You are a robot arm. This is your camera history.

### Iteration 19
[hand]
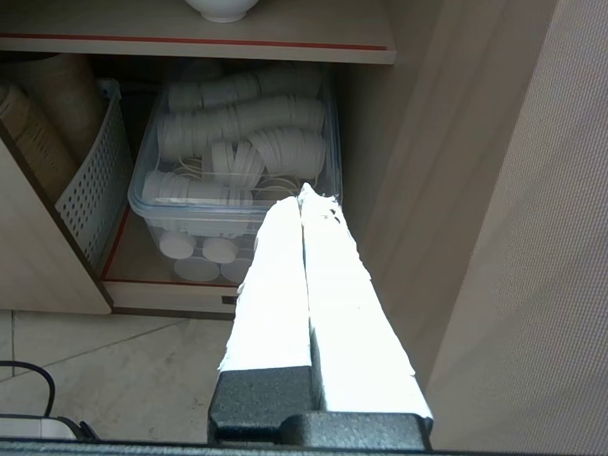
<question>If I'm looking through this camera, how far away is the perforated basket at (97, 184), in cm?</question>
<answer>66.5 cm</answer>
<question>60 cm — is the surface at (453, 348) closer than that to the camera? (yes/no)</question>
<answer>yes</answer>
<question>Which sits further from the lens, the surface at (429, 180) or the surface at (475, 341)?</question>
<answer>the surface at (429, 180)</answer>
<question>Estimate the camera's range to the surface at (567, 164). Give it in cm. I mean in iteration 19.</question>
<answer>18.9 cm</answer>
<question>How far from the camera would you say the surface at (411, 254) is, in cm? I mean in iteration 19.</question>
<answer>37.4 cm</answer>

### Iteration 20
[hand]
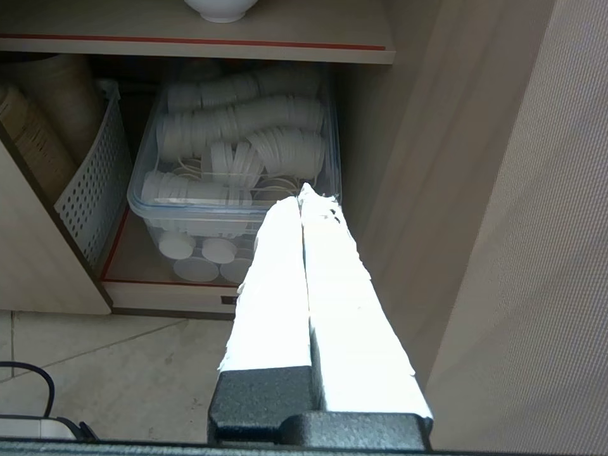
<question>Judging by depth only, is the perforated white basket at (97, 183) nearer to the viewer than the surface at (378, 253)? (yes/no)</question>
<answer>no</answer>
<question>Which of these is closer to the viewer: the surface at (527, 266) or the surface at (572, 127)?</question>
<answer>the surface at (572, 127)</answer>
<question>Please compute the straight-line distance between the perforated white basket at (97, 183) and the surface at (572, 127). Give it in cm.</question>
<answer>67.3 cm</answer>

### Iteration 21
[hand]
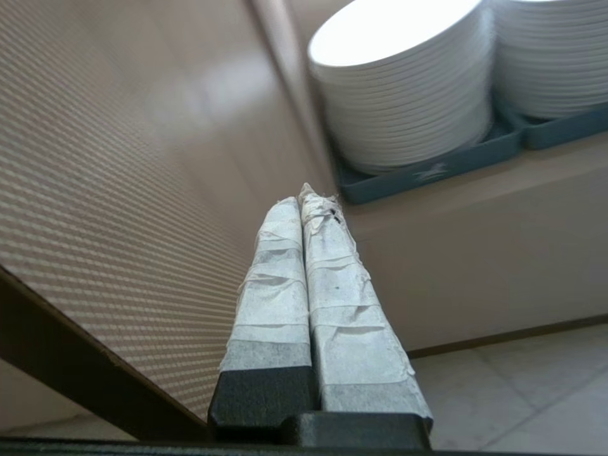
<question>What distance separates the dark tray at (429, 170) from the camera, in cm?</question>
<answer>63.0 cm</answer>
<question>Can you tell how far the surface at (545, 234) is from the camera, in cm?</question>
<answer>64.4 cm</answer>
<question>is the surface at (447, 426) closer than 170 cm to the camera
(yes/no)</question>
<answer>yes</answer>
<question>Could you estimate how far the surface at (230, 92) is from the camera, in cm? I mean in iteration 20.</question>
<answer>70.6 cm</answer>
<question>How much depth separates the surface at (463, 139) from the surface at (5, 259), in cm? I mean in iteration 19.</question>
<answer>27.3 cm</answer>
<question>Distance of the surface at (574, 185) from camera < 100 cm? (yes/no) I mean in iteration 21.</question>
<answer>yes</answer>
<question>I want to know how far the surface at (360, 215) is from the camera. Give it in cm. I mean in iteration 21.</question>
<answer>64.8 cm</answer>
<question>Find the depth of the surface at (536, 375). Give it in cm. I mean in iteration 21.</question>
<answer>78.9 cm</answer>
